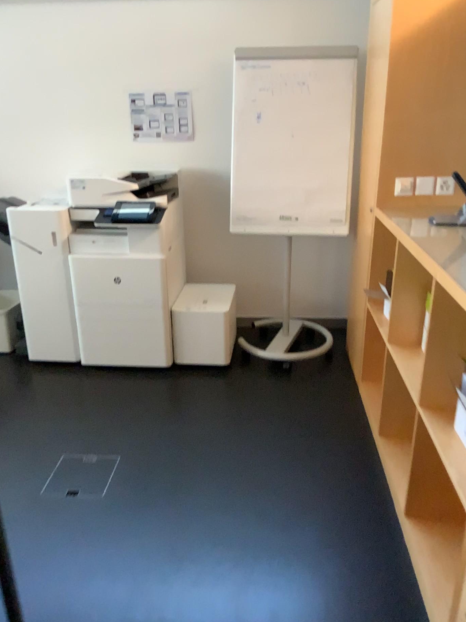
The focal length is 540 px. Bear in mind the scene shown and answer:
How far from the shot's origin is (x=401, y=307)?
88.5 inches

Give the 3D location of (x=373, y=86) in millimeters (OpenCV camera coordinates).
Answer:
(754, -1204, 2866)

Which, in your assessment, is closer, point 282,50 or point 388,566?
point 388,566

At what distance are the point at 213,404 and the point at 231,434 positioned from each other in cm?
32

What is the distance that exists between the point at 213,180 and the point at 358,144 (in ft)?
3.40

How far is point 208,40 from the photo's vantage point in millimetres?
3347

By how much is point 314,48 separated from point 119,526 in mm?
2852

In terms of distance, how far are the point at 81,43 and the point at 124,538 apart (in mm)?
2945

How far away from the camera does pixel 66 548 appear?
2.04 meters

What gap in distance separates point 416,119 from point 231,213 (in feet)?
3.92

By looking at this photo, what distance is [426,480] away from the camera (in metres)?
2.05

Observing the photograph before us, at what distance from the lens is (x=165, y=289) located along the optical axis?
326 cm

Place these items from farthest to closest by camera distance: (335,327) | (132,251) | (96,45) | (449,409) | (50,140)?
1. (335,327)
2. (50,140)
3. (96,45)
4. (132,251)
5. (449,409)

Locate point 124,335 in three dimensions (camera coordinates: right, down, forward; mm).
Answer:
(-658, 149, 3273)

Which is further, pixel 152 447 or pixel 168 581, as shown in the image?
pixel 152 447

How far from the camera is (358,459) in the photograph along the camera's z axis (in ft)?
8.35

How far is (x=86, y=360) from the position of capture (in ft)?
11.0

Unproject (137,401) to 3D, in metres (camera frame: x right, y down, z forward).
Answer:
(-0.55, 0.52, 3.08)

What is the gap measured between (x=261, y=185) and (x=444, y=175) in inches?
42.0

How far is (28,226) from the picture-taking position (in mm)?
3152

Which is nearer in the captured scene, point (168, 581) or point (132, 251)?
point (168, 581)

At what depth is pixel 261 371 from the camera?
11.3ft

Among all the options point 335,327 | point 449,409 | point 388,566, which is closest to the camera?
point 449,409
